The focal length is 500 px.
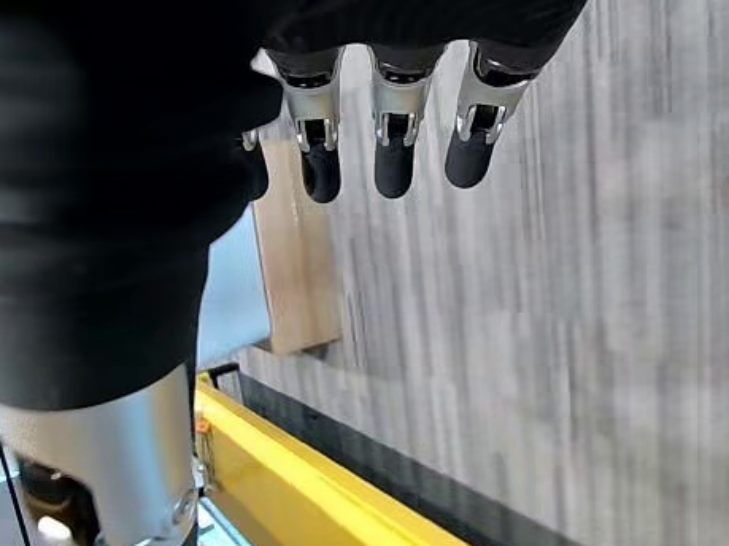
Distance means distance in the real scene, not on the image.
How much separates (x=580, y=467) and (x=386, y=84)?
0.67 metres

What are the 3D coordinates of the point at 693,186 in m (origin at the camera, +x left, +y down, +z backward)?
(-0.328, -0.086, -0.498)

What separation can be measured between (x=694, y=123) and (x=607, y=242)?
14.8 cm

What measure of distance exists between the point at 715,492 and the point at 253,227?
29.67 inches

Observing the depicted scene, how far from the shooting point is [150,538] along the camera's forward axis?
0.08 m

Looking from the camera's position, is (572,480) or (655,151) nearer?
(655,151)

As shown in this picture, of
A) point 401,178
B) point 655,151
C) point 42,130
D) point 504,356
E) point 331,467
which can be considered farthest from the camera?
point 331,467

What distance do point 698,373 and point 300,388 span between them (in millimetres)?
840

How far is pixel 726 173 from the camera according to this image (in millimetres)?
475

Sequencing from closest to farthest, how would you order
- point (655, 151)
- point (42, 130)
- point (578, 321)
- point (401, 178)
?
point (42, 130) → point (401, 178) → point (655, 151) → point (578, 321)

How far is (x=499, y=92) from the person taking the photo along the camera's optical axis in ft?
0.43

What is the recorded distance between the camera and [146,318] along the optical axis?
6.1cm

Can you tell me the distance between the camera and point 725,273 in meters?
0.50

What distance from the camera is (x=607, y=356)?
60.6 cm

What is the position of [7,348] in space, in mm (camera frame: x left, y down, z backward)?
(40, 8, -56)

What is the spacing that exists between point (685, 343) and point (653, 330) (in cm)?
3.2

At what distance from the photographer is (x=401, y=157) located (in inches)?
7.26

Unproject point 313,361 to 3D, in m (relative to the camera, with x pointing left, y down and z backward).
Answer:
(0.112, 0.195, -1.110)

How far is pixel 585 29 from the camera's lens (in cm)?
53.5

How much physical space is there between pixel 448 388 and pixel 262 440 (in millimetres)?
443

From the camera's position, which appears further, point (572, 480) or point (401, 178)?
point (572, 480)

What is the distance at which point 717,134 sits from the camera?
473 millimetres

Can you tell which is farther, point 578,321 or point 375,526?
point 375,526
